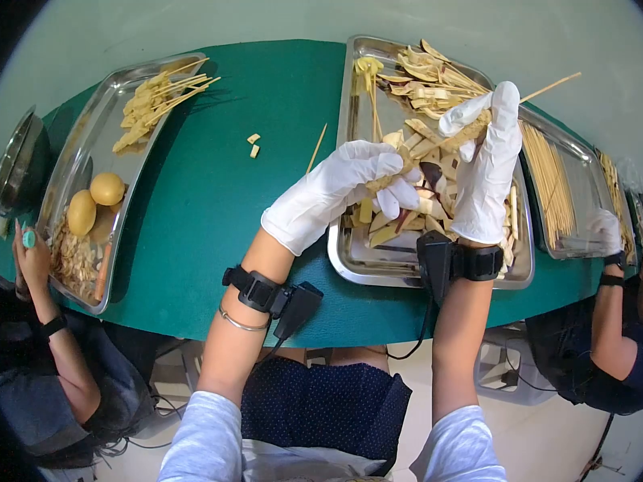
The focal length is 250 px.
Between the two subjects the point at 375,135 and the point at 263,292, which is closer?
the point at 263,292

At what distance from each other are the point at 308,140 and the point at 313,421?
48.9cm

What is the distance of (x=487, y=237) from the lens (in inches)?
7.78

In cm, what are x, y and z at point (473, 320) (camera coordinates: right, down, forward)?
(17.3, 9.3, 23.6)

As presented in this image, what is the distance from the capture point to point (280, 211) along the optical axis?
24.3cm

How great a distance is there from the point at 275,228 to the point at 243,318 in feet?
0.331

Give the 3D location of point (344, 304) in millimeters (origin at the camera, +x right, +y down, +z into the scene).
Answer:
(29, 81, 311)

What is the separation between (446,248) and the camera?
0.737 feet

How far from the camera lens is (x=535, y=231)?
0.352 meters

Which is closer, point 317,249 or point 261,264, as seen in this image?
point 261,264

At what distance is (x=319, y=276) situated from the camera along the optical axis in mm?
317

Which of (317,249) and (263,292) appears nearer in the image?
(263,292)

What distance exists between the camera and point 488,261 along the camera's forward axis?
0.203m

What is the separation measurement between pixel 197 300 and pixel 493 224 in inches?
14.18

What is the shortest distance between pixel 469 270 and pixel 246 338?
0.812ft

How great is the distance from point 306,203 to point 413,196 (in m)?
0.104

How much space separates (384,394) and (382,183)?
41.2 centimetres

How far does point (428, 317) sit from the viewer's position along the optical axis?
0.287 m

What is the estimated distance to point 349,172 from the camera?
22.3cm

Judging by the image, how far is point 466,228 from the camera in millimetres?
209

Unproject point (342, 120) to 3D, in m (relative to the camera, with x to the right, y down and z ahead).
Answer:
(0.027, -0.168, 0.316)
